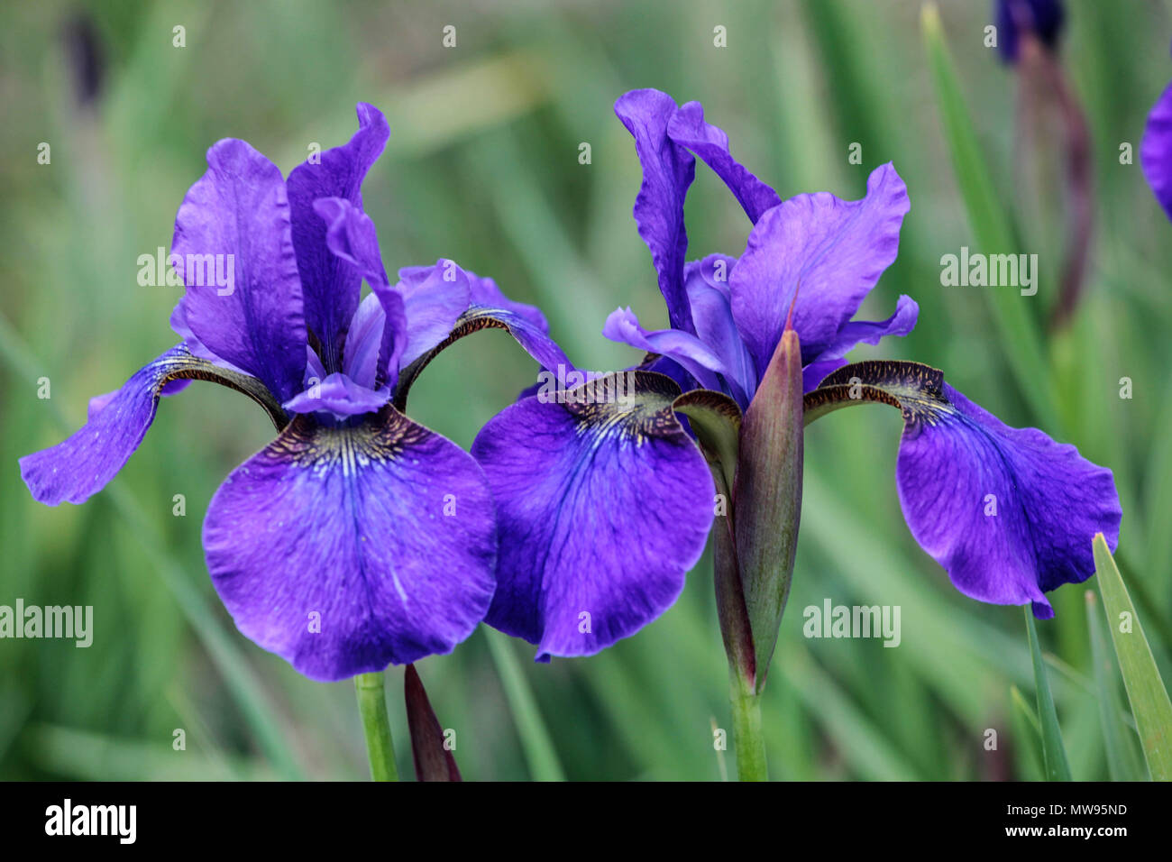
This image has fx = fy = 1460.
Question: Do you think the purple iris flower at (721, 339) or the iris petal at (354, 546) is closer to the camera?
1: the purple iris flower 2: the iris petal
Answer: 2: the iris petal

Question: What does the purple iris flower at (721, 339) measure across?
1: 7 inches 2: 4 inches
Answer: 2: 4 inches

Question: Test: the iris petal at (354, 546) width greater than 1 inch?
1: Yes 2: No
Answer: 1: Yes

